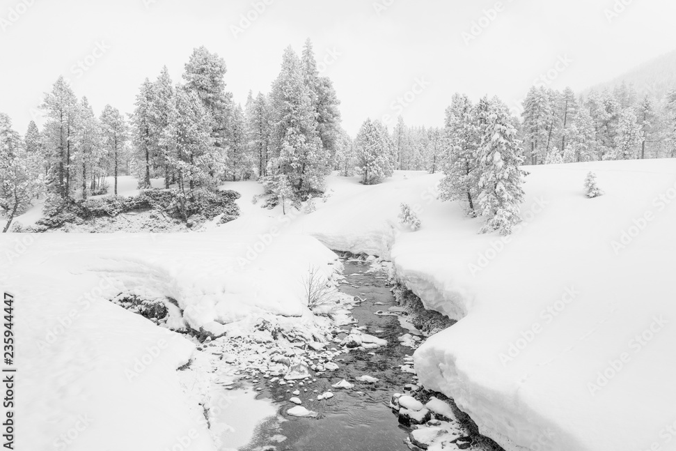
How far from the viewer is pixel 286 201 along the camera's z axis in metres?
34.9

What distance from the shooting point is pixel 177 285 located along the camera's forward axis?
13.5 meters

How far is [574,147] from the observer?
44047 mm

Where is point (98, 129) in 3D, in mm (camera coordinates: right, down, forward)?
(-26183, -10512, 37227)

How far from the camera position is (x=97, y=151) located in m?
36.6

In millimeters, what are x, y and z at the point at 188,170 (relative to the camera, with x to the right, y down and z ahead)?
(-13963, -5137, 31669)

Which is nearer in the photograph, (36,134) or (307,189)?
(307,189)

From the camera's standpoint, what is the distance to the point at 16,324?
29.2 ft

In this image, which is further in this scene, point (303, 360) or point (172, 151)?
point (172, 151)

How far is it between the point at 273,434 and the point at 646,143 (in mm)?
65847

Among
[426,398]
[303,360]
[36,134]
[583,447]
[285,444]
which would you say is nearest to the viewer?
[583,447]

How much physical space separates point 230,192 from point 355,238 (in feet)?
52.1

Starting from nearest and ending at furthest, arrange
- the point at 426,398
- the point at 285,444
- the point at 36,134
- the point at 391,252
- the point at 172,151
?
the point at 285,444 → the point at 426,398 → the point at 391,252 → the point at 172,151 → the point at 36,134

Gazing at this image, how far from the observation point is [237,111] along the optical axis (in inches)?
1715

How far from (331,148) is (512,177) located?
78.1 ft

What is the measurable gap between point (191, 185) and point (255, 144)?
10806 mm

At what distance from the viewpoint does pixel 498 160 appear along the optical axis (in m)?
21.3

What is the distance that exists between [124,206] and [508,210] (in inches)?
1368

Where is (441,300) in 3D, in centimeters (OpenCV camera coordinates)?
(394, 282, 1273)

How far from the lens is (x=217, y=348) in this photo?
1116cm

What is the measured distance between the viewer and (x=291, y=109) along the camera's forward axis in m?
35.8

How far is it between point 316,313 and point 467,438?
8.27 meters

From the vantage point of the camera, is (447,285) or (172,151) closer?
(447,285)
